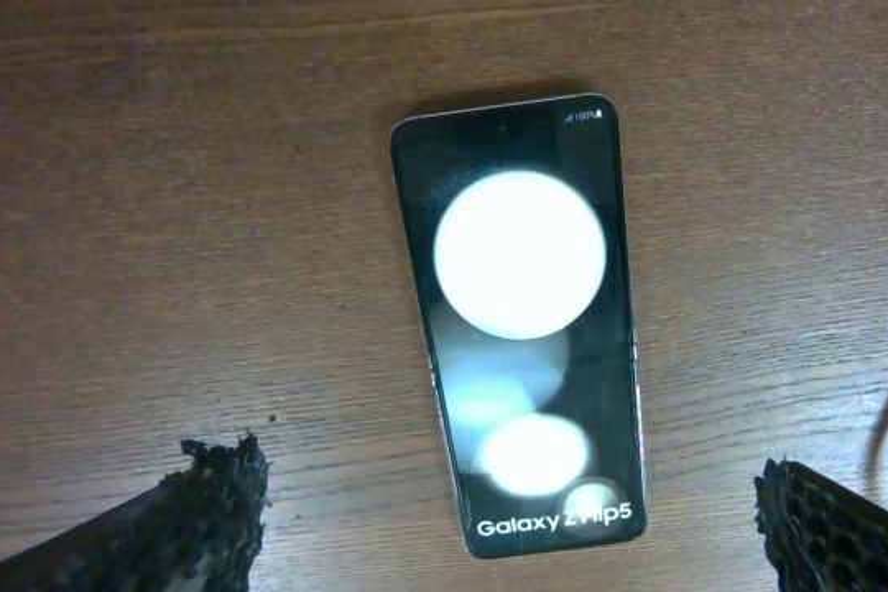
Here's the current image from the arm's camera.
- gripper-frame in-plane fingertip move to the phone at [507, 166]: Left: 5 mm and up: 34 mm.
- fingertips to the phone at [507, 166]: 109 mm.
